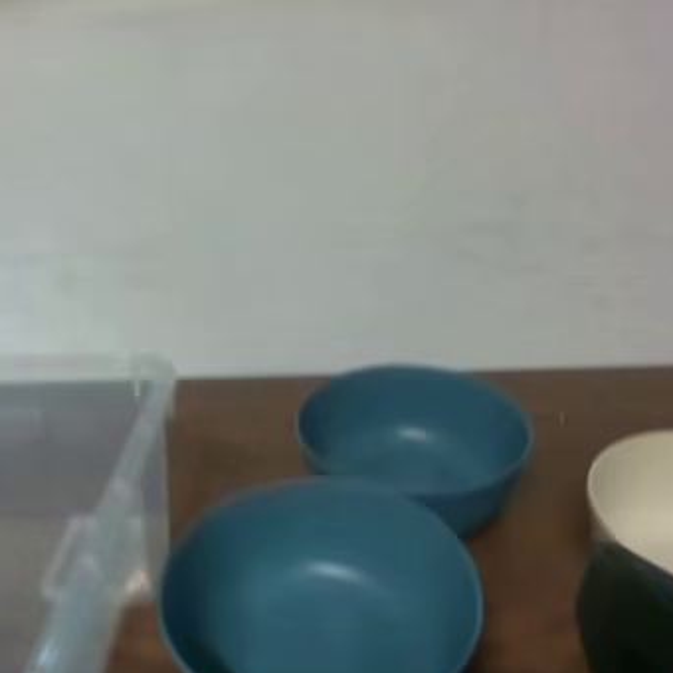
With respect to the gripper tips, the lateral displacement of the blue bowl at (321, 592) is four centimetres right.
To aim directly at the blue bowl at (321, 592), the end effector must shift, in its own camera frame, down.
